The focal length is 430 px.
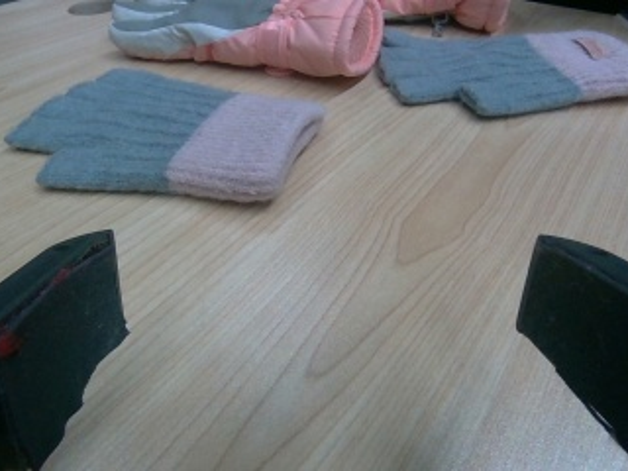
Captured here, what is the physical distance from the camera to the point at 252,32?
0.882 ft

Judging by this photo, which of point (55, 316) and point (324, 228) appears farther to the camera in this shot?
point (324, 228)

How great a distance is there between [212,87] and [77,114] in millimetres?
77

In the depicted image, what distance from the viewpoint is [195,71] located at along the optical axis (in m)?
0.290

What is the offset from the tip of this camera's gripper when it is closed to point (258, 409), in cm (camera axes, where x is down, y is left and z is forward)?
(4.3, 1.7, 1.0)

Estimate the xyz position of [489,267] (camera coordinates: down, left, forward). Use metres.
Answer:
(0.012, -0.067, 0.168)

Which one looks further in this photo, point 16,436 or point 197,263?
point 197,263

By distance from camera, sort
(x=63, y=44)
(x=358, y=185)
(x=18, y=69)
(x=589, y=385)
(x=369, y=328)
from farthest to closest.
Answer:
(x=63, y=44), (x=18, y=69), (x=358, y=185), (x=369, y=328), (x=589, y=385)

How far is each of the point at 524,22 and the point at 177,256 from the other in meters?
0.365

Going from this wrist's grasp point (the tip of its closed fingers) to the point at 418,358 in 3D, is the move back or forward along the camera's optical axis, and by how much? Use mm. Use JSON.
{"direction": "forward", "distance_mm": 25}

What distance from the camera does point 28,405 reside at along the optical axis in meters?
0.060

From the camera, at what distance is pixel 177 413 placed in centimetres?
12.2

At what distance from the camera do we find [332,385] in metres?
0.131

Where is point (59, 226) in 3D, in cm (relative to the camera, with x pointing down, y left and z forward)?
(-0.4, 11.0, 17.6)

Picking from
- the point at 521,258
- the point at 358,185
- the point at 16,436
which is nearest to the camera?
the point at 16,436

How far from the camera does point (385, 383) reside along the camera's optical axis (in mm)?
132

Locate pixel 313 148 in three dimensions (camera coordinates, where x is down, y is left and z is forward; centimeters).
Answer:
(-4.6, 0.1, 22.4)

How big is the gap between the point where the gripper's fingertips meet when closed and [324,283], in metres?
0.047

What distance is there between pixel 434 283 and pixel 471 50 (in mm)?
200

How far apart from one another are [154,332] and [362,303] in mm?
73

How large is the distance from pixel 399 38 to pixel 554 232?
0.630ft

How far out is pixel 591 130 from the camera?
24.6 centimetres

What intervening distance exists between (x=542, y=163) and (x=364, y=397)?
0.159 metres

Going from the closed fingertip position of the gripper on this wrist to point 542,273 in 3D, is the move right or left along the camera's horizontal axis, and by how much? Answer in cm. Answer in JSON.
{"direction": "right", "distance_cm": 4.5}

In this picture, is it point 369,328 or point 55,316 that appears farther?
point 369,328

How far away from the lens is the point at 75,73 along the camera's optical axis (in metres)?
0.287

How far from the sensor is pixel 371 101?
264 millimetres
